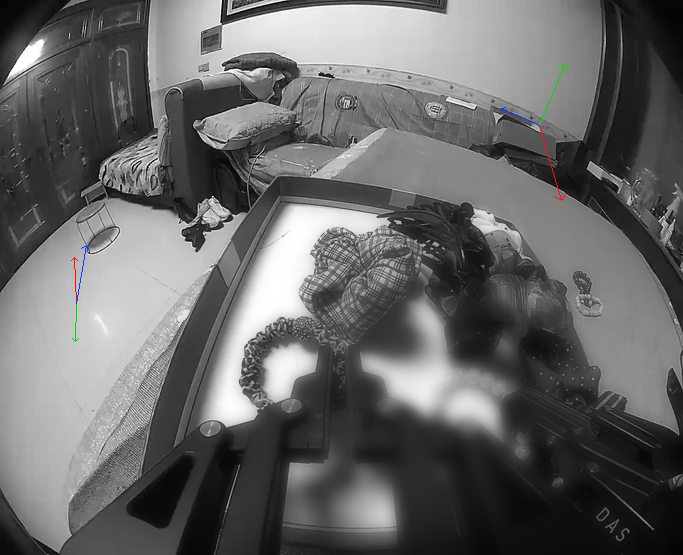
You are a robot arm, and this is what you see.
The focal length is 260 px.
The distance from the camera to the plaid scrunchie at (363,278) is 12.9 cm.
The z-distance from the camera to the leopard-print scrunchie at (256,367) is 12.8 cm.
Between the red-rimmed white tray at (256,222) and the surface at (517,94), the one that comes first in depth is the red-rimmed white tray at (256,222).
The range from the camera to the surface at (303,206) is 24.9 cm.
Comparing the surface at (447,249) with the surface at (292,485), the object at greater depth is the surface at (447,249).
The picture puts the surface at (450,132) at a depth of 127.4 cm.
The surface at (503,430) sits 11.5 cm from the camera.
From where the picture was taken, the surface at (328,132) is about 149.9 cm away.
